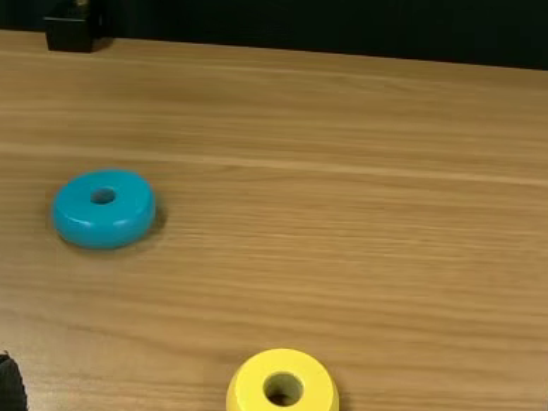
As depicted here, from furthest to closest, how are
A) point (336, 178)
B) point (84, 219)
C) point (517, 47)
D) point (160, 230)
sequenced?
point (517, 47), point (336, 178), point (160, 230), point (84, 219)

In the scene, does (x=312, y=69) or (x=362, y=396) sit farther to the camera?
(x=312, y=69)

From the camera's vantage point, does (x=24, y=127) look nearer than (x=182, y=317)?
No

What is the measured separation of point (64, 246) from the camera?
334 millimetres

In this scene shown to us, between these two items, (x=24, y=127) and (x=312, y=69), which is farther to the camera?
(x=312, y=69)

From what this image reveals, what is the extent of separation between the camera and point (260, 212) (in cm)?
37.2

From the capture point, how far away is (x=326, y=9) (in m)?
0.676

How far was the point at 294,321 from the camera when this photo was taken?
0.298 metres

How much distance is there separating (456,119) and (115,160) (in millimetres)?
302

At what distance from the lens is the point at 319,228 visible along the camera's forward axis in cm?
36.1

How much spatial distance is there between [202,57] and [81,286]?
333 mm

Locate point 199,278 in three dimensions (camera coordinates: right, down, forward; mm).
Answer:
(-43, 42, 319)

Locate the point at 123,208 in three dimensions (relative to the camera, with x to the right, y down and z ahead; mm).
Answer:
(-91, 2, 335)

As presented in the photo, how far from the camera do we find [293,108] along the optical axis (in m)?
0.493

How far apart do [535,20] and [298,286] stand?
0.536 metres

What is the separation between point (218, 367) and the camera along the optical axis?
0.892ft

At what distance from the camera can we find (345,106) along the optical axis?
50.2 centimetres

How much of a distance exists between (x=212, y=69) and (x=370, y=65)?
0.557ft

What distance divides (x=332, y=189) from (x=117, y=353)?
190mm

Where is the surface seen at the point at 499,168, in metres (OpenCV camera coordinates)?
(0.180, -0.029, 0.433)

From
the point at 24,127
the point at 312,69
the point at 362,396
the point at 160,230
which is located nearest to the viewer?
the point at 362,396

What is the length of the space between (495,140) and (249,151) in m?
0.215

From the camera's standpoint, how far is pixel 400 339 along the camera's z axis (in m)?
0.292
